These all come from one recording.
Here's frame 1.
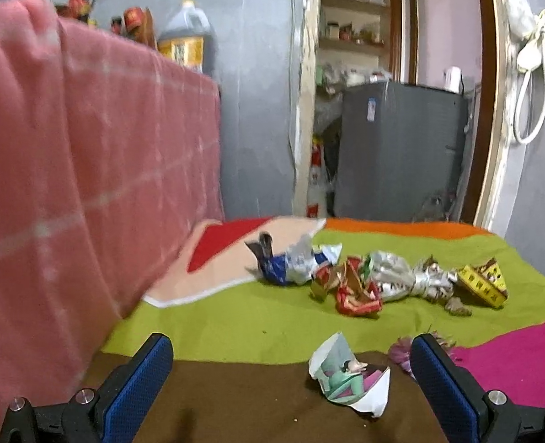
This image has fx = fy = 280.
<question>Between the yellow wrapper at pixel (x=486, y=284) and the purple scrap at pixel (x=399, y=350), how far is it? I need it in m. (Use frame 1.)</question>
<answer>0.132 m</answer>
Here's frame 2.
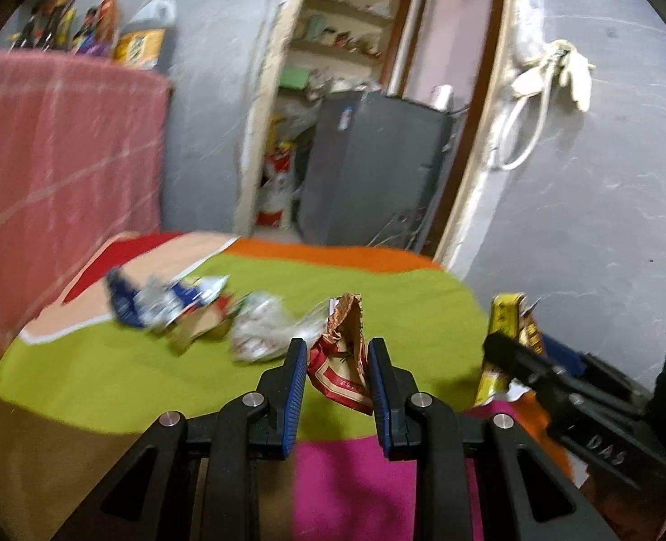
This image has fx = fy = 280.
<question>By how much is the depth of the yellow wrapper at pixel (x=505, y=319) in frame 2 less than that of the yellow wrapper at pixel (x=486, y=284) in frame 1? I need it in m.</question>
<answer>0.053 m</answer>
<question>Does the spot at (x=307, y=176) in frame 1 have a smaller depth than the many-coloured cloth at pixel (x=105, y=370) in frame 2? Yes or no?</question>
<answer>no</answer>
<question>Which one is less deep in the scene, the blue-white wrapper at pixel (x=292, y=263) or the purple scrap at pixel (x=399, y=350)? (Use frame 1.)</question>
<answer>the purple scrap</answer>
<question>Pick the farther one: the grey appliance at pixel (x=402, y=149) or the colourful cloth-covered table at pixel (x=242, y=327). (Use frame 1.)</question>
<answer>the grey appliance</answer>
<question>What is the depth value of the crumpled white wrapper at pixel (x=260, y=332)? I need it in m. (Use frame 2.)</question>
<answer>0.186 m</answer>
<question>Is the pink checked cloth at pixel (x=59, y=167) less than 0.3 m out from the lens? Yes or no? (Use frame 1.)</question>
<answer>yes</answer>
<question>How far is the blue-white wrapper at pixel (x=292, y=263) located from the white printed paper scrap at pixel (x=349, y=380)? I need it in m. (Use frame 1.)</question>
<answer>0.124 m</answer>
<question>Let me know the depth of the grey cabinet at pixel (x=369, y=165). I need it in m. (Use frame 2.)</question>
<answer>1.083 m</answer>
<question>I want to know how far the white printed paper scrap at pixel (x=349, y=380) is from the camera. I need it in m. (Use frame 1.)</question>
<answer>0.151 m</answer>
